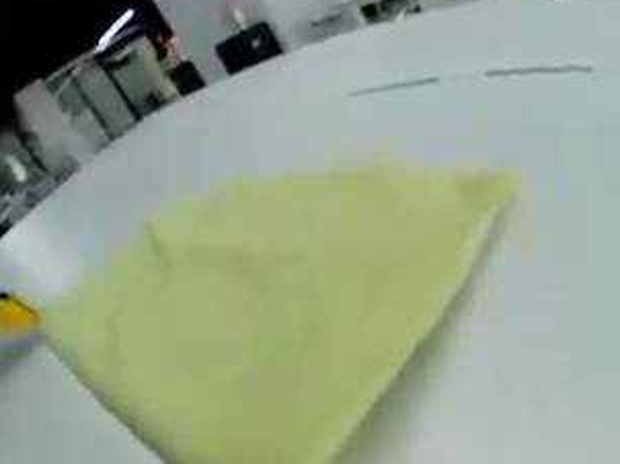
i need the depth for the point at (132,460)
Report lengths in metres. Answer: 0.184
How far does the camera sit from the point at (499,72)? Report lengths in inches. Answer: 15.0
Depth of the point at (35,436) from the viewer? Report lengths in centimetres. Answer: 24.5
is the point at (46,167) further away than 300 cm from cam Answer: yes
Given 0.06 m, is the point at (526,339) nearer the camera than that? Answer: no
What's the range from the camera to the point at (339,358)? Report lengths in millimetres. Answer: 176
